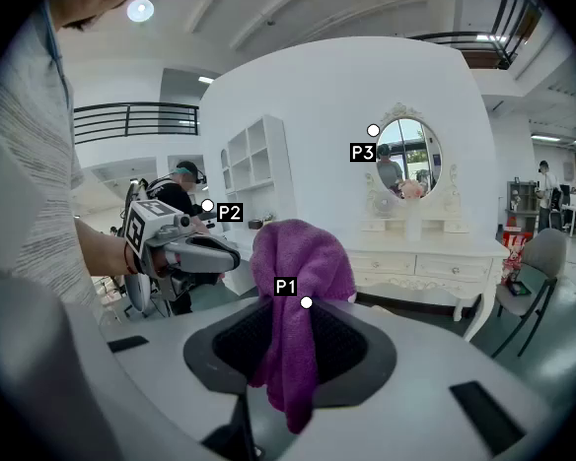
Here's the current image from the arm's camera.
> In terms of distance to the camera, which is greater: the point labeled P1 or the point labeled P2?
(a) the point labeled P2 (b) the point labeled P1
a
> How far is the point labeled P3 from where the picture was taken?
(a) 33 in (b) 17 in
a
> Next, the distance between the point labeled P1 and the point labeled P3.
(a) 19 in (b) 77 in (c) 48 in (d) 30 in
c
